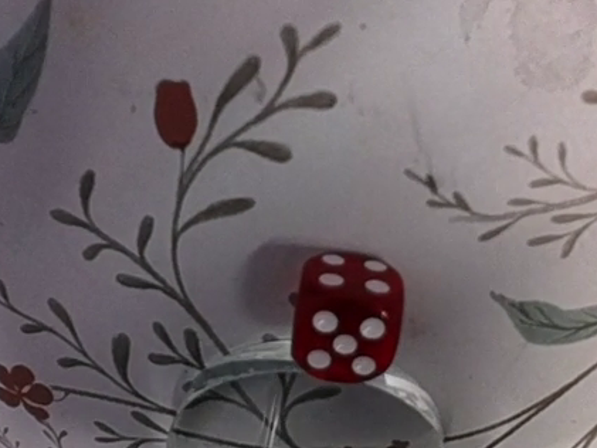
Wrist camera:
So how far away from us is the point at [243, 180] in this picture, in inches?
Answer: 3.1
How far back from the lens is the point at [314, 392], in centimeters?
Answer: 8.6
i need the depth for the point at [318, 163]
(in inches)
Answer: 3.0
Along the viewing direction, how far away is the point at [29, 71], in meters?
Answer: 0.074
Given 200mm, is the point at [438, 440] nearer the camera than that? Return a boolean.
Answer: true
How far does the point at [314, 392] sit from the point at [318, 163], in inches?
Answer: 1.6
